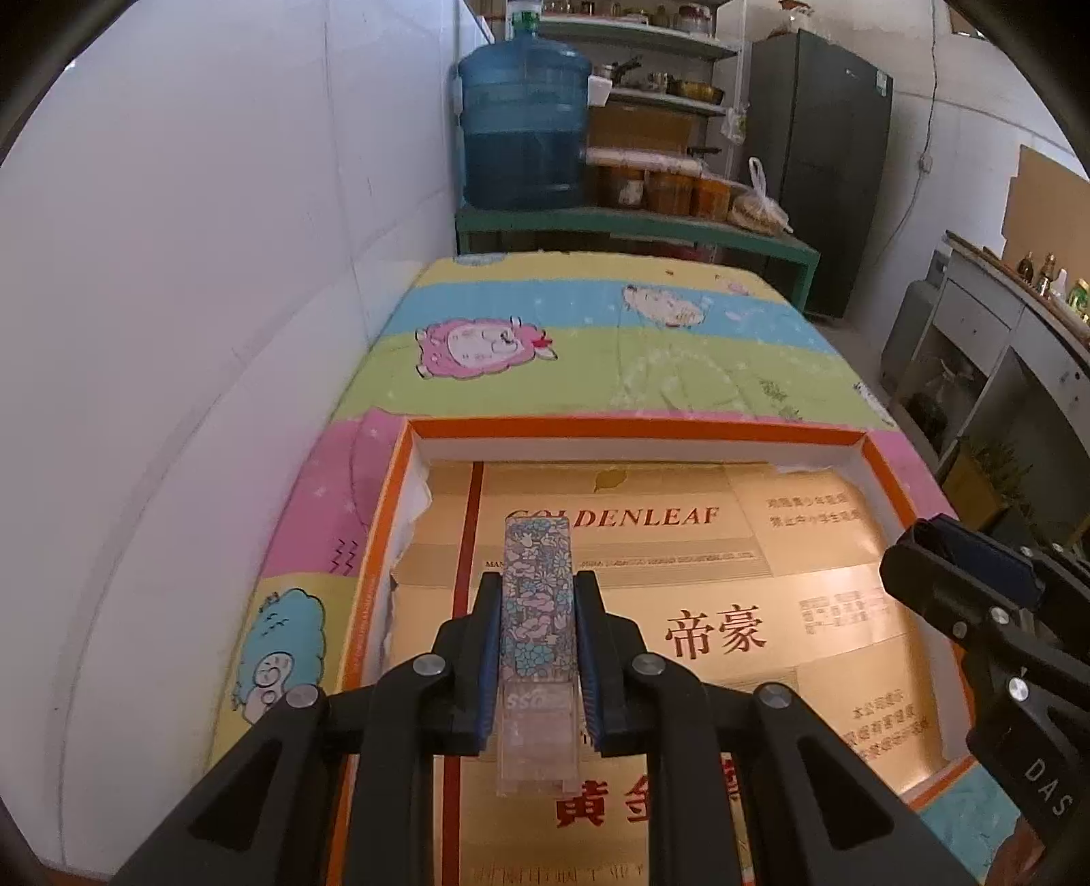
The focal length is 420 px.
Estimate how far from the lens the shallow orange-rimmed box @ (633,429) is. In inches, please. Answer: 8.9 inches.
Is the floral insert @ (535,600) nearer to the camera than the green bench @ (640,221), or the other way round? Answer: I'd say the floral insert.
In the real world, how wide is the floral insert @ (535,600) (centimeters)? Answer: Approximately 1.9 centimeters.
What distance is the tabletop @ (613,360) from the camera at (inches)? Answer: Approximately 12.9 inches.
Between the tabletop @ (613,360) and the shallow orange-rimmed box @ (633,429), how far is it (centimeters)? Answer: Approximately 12.1 centimeters.
